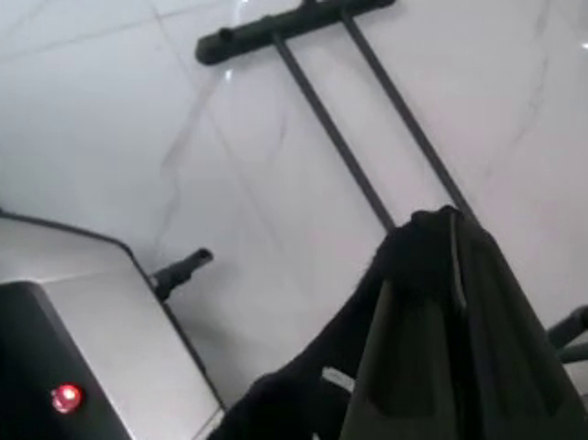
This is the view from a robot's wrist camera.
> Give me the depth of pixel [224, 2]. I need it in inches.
Roughly 43 inches
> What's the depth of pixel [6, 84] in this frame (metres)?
Roughly 0.96 metres
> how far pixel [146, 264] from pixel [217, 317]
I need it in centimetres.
Roughly 13 centimetres
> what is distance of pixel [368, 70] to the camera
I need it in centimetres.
Roughly 109 centimetres
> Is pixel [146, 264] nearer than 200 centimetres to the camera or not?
Yes
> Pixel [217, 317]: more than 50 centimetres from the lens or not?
Yes
